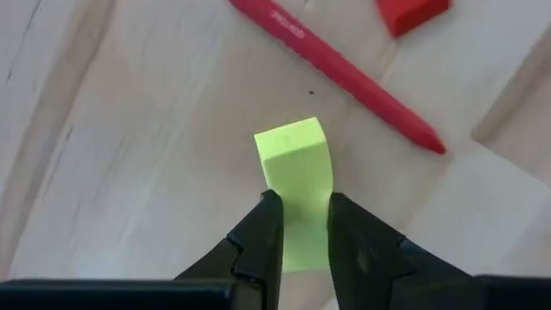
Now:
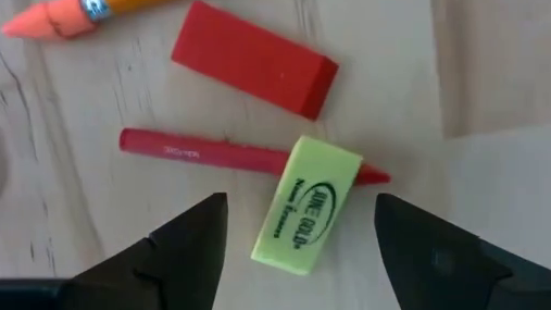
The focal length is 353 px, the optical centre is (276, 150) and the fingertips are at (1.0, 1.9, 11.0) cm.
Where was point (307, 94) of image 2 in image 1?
[409, 9]
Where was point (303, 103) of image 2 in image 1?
[399, 16]
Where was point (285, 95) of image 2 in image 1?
out of view
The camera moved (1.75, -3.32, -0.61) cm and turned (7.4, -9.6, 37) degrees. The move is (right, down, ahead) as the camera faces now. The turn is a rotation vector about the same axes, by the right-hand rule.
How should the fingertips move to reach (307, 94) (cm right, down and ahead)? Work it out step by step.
Match in image 1: (409, 9)
Lens distortion: small
Without the rotation = (409, 9) rotated by (-7.4, 9.6, -37) degrees = (366, -18)
Shift in y = -18 - 94 = -112 px
Pixels from centre = -18 - 150 = -168 px
Depth = (focal length × move down - pixels from centre × move ahead) / shift = (353 × (-3.32) - (-168) × (-0.61)) / (-112) = (-1171.96 - 102.48) / (-112) = -1274.44 / (-112) = 11.4 cm
Right of the camera = (x - centre x) × depth / focal length = (307 - 276) × 11.4 / 353 = 1.0 cm
Down from the camera = (y - centre y) × depth / focal length = (94 - 150) × 11.4 / 353 = -1.8 cm
Offset = (right, down, depth) - fingertips = (1.0, -1.8, 11.4) - (1.0, 1.9, 11.0) = (0.0, -3.7, 0.4) cm
Between the fingers? no
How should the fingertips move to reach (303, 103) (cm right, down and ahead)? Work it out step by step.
Match in image 1: (399, 16)
Lens distortion: small
Without the rotation = (399, 16) rotated by (-7.4, 9.6, -37) degrees = (363, -6)
Shift in y = -6 - 103 = -109 px
Pixels from centre = -6 - 150 = -156 px
Depth = (focal length × move down - pixels from centre × move ahead) / shift = (353 × (-3.32) - (-156) × (-0.61)) / (-109) = (-1171.96 - 95.16) / (-109) = -1267.12 / (-109) = 11.6 cm
Right of the camera = (x - centre x) × depth / focal length = (303 - 276) × 11.6 / 353 = 0.9 cm
Down from the camera = (y - centre y) × depth / focal length = (103 - 150) × 11.6 / 353 = -1.5 cm
Offset = (right, down, depth) - fingertips = (0.9, -1.5, 11.6) - (1.0, 1.9, 11.0) = (-0.1, -3.4, 0.6) cm
Between the fingers? no
